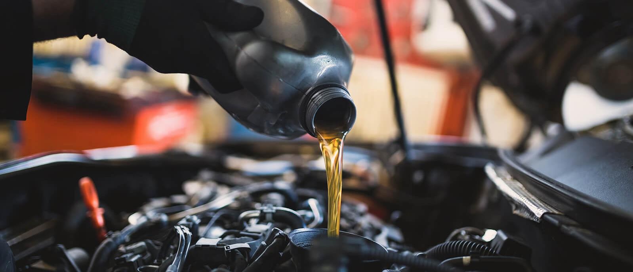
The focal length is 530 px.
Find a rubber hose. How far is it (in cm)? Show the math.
Location: (458, 249)
Opposite edges: (424, 252), (494, 249)
Size in pixels = √((494 − 424)² + (252 − 249)²) = 70 px
Physical size ≈ 6.9 cm
Distance = focal length × physical size ÷ size in pixels = 530 × 6.9 ÷ 70 = 52.2 cm
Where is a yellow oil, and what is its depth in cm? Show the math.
Location: (333, 174)
Opposite edges: (332, 131), (335, 236)
Size in pixels = √((335 − 332)² + (236 − 131)²) = 105 px
Physical size ≈ 11.0 cm
Distance = focal length × physical size ÷ size in pixels = 530 × 11.0 ÷ 105 = 55.5 cm
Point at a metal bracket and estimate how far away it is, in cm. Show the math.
Location: (518, 194)
Opposite edges: (485, 167), (562, 213)
Size in pixels = √((562 − 485)² + (213 − 167)²) = 90 px
Physical size ≈ 9.5 cm
Distance = focal length × physical size ÷ size in pixels = 530 × 9.5 ÷ 90 = 55.9 cm
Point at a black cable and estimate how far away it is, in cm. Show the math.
Location: (494, 67)
Opposite edges: (475, 119), (521, 22)
Size in pixels = √((521 − 475)² + (119 − 22)²) = 107 px
Physical size ≈ 19.4 cm
Distance = focal length × physical size ÷ size in pixels = 530 × 19.4 ÷ 107 = 96.1 cm
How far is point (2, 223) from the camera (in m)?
0.658
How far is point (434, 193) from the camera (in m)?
1.001
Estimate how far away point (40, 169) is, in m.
0.697
